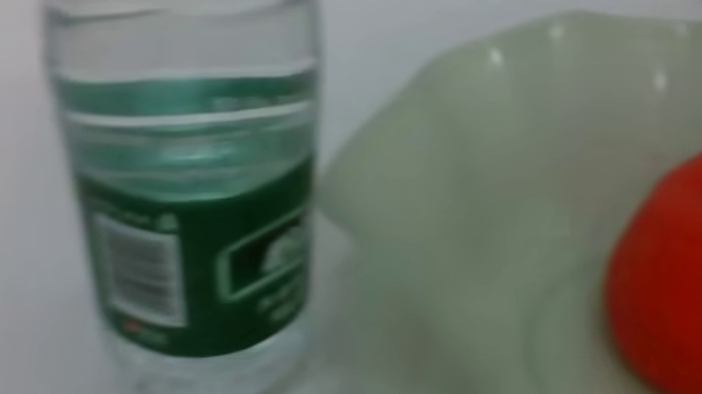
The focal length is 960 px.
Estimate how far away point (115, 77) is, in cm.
19.6
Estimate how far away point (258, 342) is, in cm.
25.1
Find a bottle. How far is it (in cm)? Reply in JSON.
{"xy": [181, 30], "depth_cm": 19.0}
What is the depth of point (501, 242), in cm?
31.5
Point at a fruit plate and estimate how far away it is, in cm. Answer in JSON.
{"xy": [485, 196], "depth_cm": 31.1}
